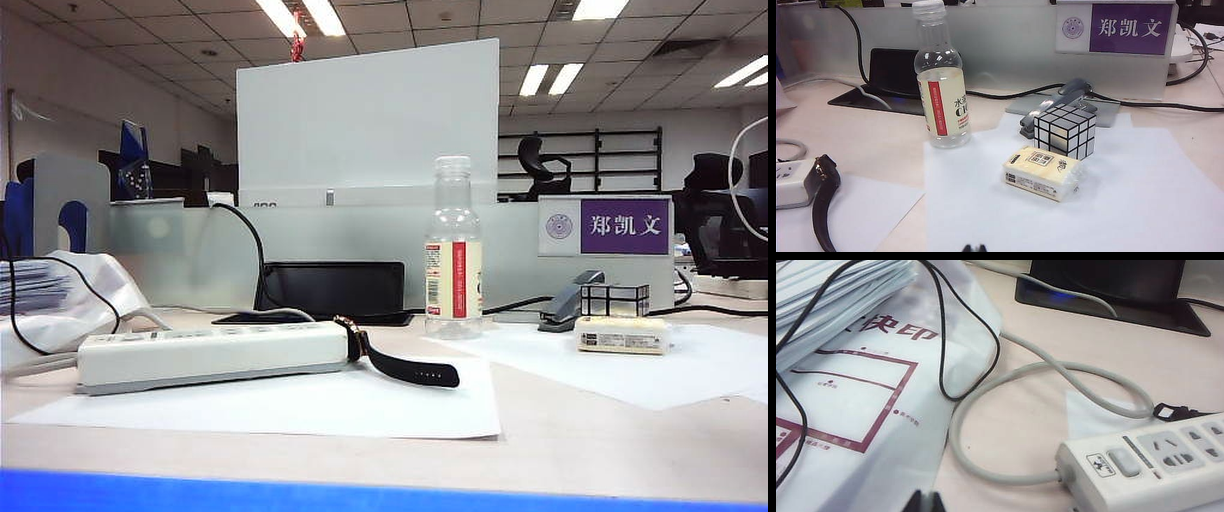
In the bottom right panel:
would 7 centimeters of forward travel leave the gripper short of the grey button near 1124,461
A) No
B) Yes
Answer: B
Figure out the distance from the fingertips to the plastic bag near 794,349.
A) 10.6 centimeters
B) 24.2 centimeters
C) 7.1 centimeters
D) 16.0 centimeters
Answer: B
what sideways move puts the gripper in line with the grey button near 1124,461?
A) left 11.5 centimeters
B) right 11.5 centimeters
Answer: B
